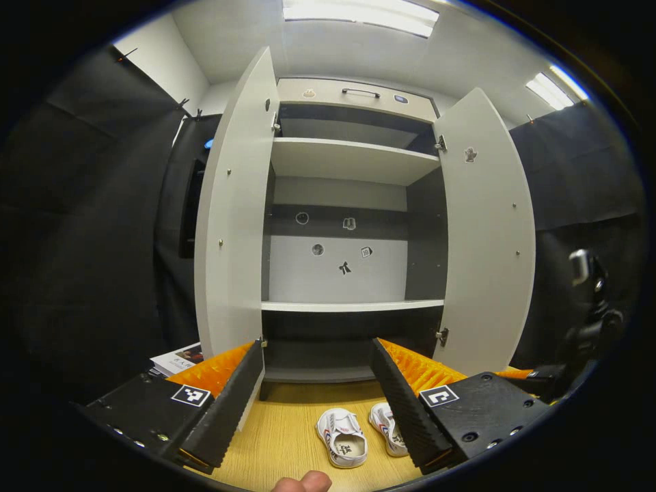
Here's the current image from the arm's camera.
Out of point (x=214, y=159) and point (x=462, y=307), closest to the camera is point (x=214, y=159).
Out of point (x=201, y=281) and point (x=148, y=210), closest to the camera is point (x=201, y=281).
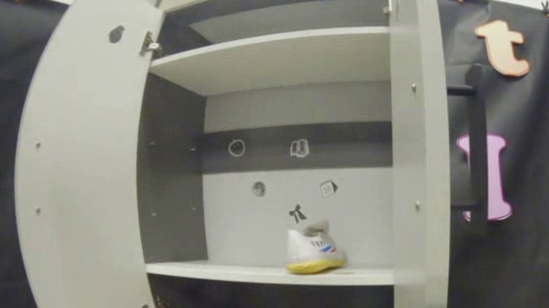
Out of point (x=447, y=129) and point (x=309, y=106), closest to the camera is point (x=447, y=129).
Out of point (x=376, y=266) and point (x=329, y=116), closest to the camera is point (x=376, y=266).
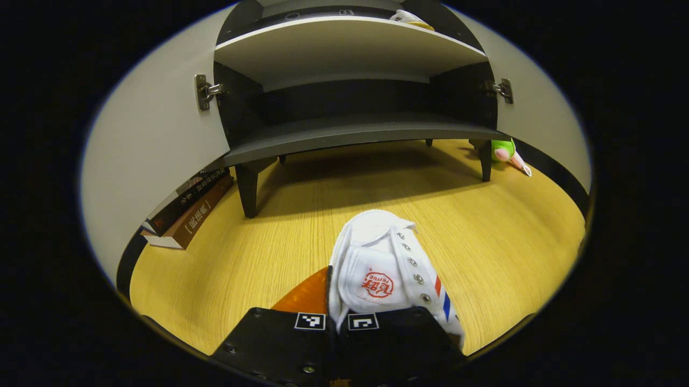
Out of point (x=301, y=98) and point (x=342, y=205), closest to the camera is point (x=342, y=205).
Out of point (x=424, y=299) and point (x=221, y=257), closest to the camera is point (x=424, y=299).
